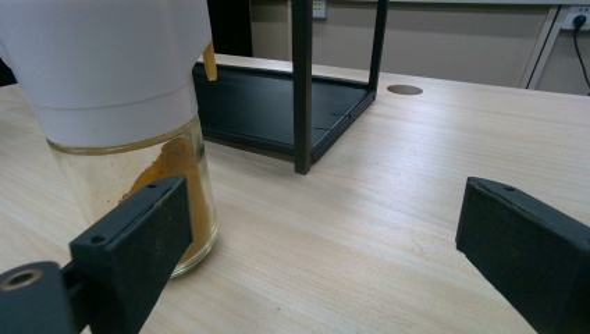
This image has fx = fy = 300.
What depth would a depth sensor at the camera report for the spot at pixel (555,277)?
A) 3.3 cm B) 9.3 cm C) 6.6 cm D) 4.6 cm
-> C
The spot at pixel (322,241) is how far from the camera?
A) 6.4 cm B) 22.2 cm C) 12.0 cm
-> B
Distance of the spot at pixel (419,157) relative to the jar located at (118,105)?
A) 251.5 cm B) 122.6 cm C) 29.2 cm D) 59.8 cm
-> C
